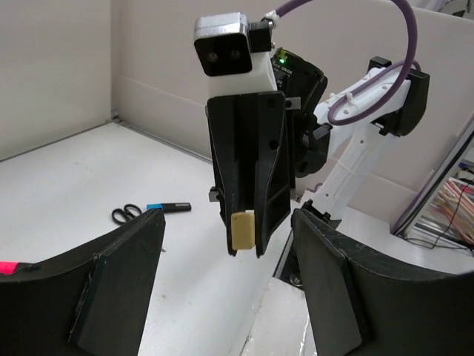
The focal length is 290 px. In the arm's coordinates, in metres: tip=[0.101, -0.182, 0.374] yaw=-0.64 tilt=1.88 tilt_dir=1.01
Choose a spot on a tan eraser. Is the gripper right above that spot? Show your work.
Tan eraser: at (242, 222)
Where the gripper would land: below the image
Error right in the image ~ 0.013 m
Error up in the image ~ 0.022 m
Image right, in the arm's axes = (cos(yaw), sin(yaw)) = (cos(-0.64), sin(-0.64)) = (0.802, -0.597)
Image up, in the arm's axes = (-sin(yaw), cos(yaw)) = (0.597, 0.802)
Move = error right * image right + error up * image up = 0.013 * (0.802, -0.597) + 0.022 * (0.597, 0.802) = (0.024, 0.010) m
New position = tip + move = (0.101, -0.182) + (0.024, 0.010) = (0.125, -0.172) m
Distance to move = sqrt(0.024**2 + 0.010**2) = 0.026 m
Lined up (within 0.02 m)? 0.026 >= 0.02, so no
